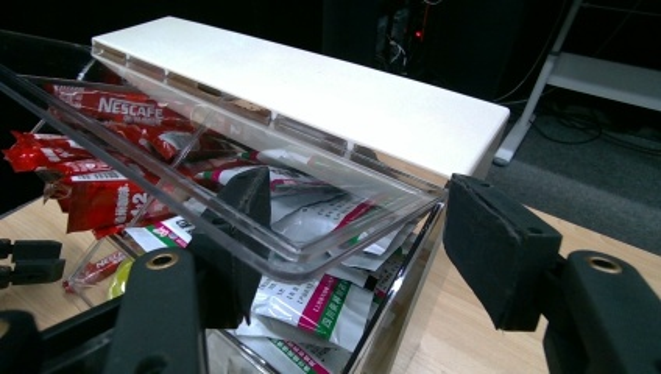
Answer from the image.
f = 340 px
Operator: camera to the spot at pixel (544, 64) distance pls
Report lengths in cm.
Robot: 149.6 centimeters.
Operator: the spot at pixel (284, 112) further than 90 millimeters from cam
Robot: Yes.
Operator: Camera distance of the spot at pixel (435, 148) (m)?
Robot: 0.133 meters.
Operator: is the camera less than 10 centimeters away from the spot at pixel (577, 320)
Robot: Yes.
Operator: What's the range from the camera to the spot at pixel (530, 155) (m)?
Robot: 1.577 meters.
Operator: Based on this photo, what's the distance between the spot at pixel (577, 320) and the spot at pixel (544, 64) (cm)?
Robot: 179.3 centimeters.
